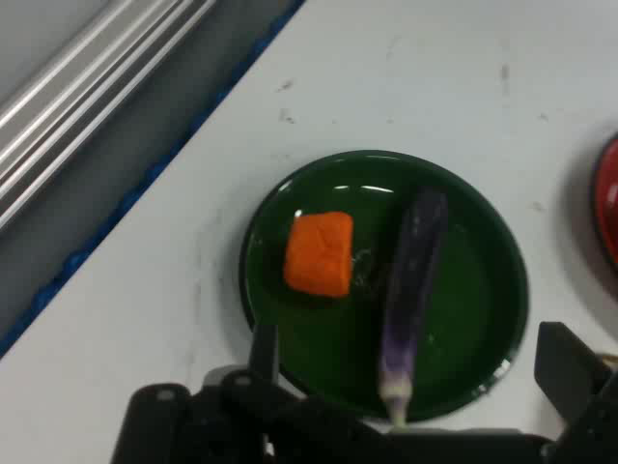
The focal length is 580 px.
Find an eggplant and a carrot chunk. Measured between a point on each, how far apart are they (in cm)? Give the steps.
Eggplant: at (411, 281), depth: about 43.9 cm
Carrot chunk: at (321, 252), depth: about 43.0 cm
Difference in the image plane: about 7.2 cm
Depth difference = 43.9 - 43.0 = 0.9 cm
Total distance = sqrt(difference in the image plane^2 + depth difference^2) = sqrt(7.2^2 + 0.9^2) = 7.3 cm
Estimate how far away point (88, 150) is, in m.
0.601
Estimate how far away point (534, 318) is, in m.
0.477
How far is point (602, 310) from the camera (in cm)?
48.5
